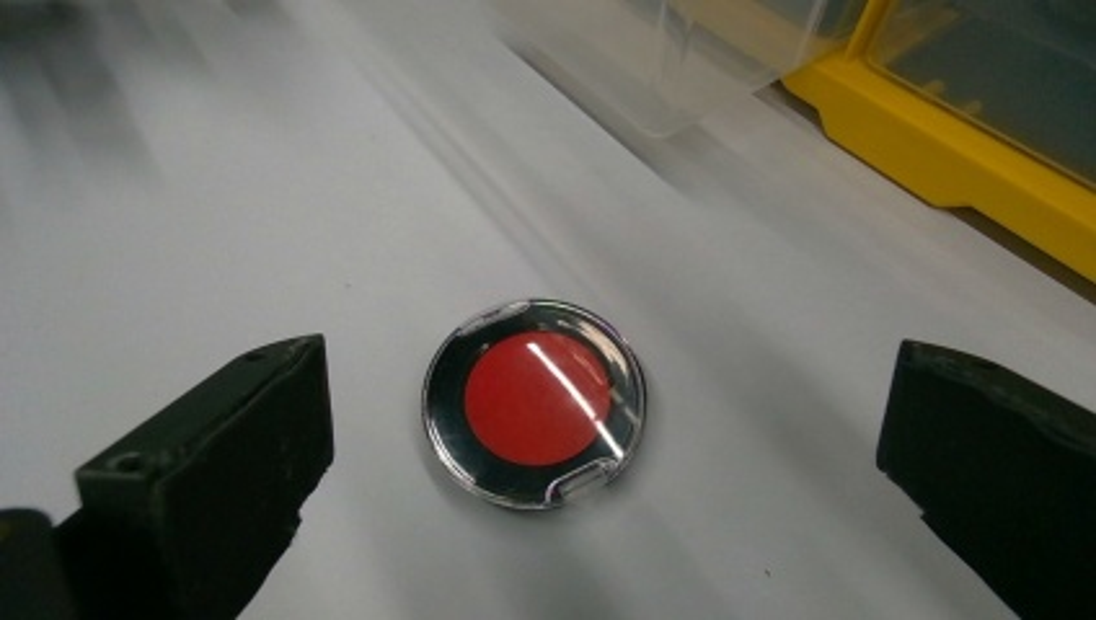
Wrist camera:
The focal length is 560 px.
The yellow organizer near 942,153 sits 19 cm from the camera.
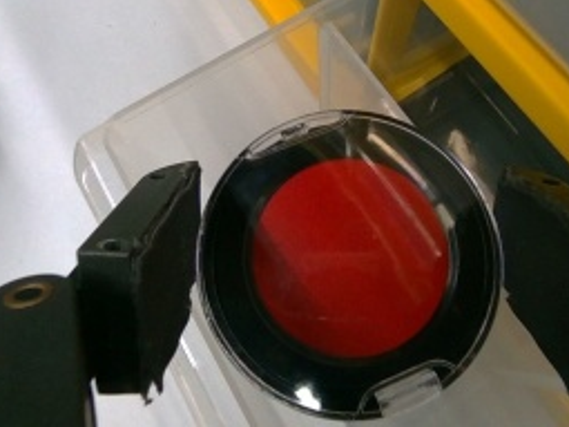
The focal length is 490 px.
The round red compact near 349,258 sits 8 cm from the camera.
